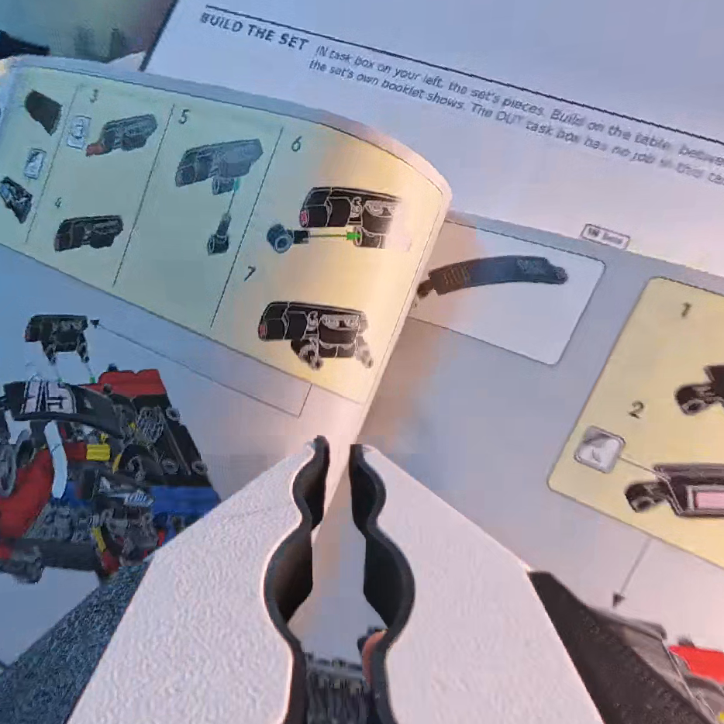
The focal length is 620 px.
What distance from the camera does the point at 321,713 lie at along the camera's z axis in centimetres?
15.9

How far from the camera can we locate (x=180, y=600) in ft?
0.269

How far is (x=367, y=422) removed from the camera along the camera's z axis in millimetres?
178

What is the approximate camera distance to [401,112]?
21.8cm

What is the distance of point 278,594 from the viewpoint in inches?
3.47

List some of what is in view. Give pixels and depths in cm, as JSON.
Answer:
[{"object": "booklet", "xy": [163, 325], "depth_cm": 18.3}]

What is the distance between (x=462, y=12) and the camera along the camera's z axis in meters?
0.227

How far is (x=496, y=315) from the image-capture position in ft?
0.582
